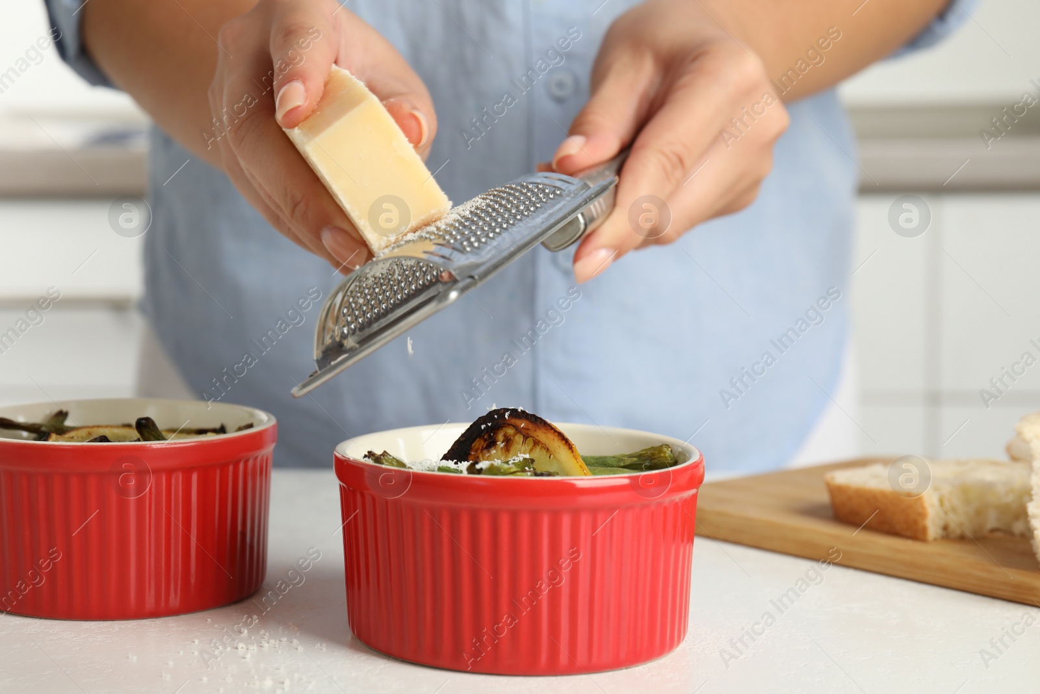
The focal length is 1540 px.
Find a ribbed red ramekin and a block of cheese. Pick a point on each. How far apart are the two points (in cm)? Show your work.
Ribbed red ramekin: pixel (516, 559), depth ~ 40.0 cm
Block of cheese: pixel (368, 163), depth ~ 45.4 cm
Gap in the image plane ~ 11.7 cm
Depth gap = 45.4 - 40.0 = 5.4 cm
Straight-line distance = sqrt(gap in the image plane**2 + depth gap**2) = sqrt(11.7**2 + 5.4**2) = 12.9 cm
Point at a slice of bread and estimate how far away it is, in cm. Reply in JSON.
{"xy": [941, 501], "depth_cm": 52.9}
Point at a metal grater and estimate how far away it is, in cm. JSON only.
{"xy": [455, 262], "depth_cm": 40.5}
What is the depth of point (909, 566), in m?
0.491
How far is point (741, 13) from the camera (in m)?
0.619
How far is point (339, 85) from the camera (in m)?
0.457
